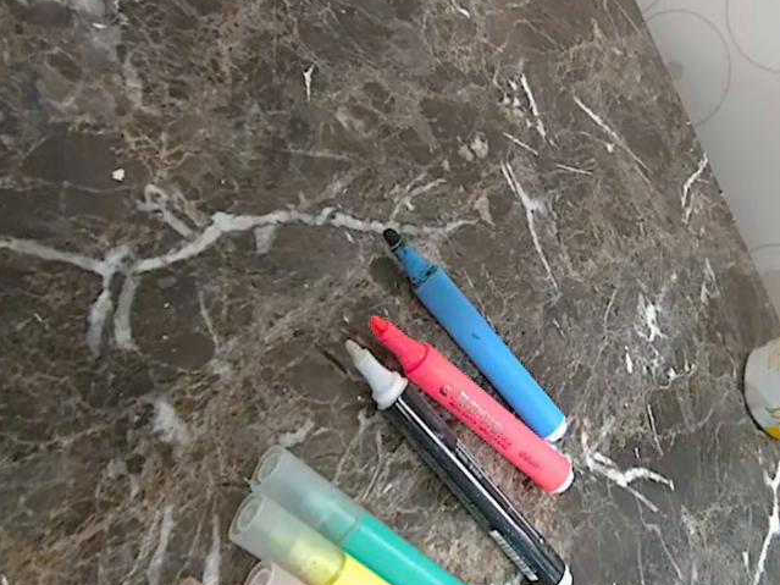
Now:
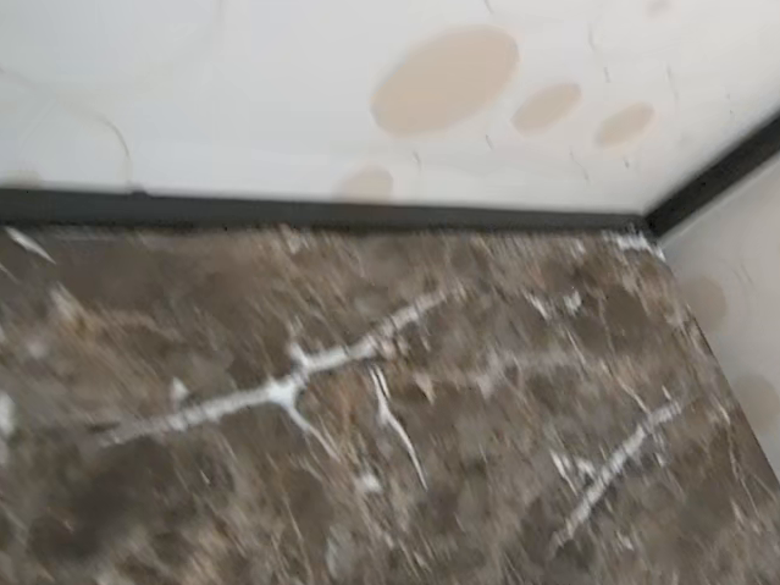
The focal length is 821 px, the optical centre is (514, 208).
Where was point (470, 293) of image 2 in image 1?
out of view
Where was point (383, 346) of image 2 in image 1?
out of view
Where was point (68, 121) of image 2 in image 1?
out of view
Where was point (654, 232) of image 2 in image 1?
out of view
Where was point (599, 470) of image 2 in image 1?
out of view
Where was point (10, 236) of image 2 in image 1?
out of view
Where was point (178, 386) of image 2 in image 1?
out of view
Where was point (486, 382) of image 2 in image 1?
out of view
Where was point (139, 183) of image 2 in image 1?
out of view
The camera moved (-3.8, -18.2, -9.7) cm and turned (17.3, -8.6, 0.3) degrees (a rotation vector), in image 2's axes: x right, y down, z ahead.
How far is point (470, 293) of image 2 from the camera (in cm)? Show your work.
In image 1: out of view, so can't triangulate
Depth by eye ≈ 60.1 cm
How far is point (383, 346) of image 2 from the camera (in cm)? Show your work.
In image 1: out of view, so can't triangulate
Depth by eye ≈ 51.3 cm
